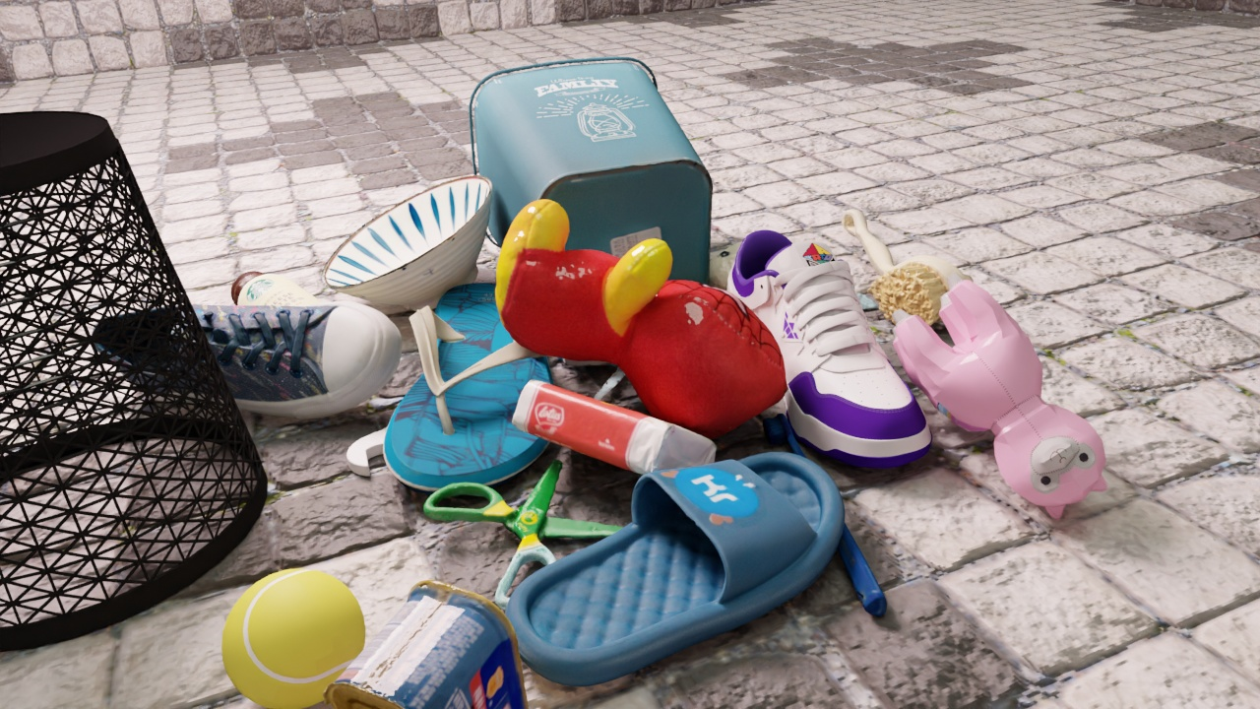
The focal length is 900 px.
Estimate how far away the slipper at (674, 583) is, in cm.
48.7
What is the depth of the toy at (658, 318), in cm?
62.5
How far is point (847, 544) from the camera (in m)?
0.545
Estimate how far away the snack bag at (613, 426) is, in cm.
58.1
